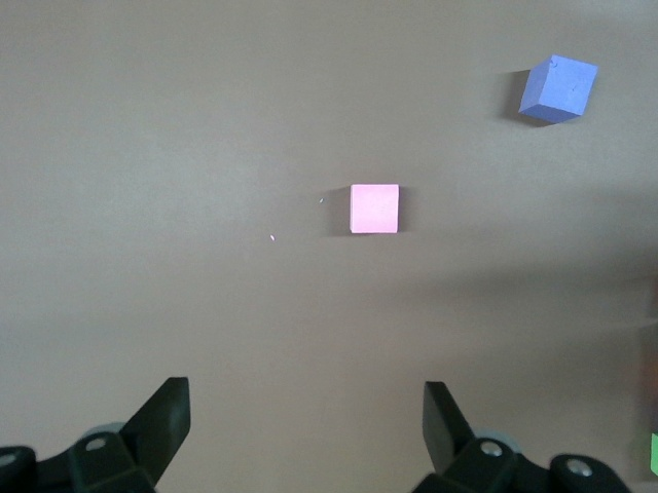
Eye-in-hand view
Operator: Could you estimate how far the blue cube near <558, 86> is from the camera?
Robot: 0.50 meters
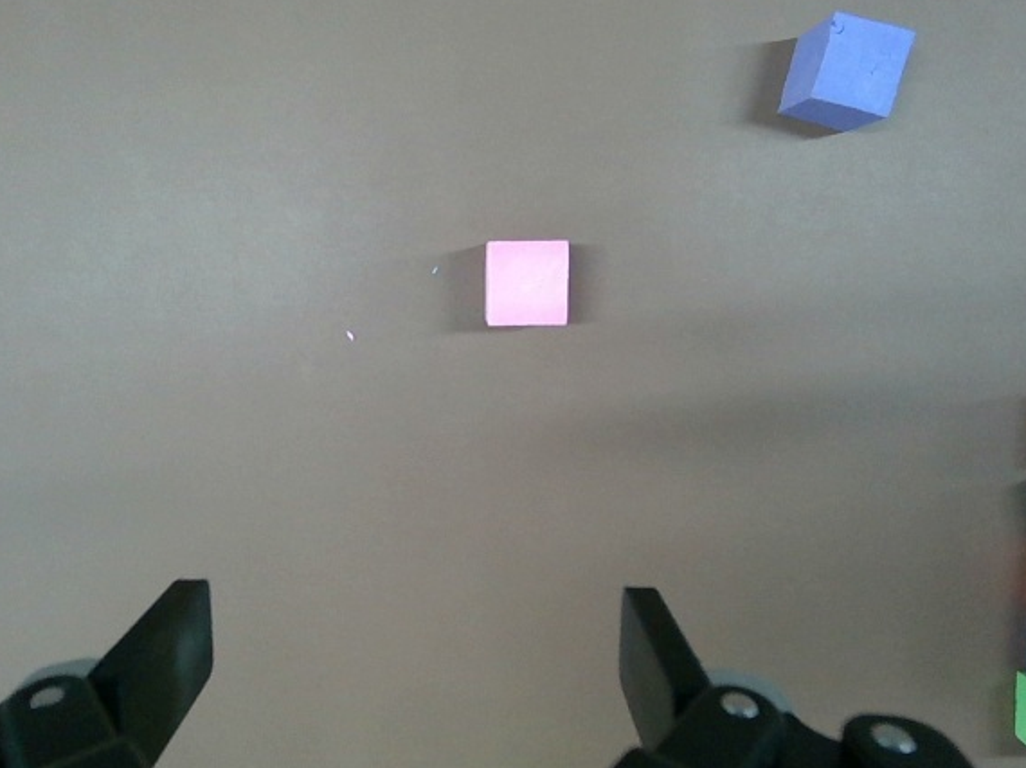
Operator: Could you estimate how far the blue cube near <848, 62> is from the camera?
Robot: 0.50 meters
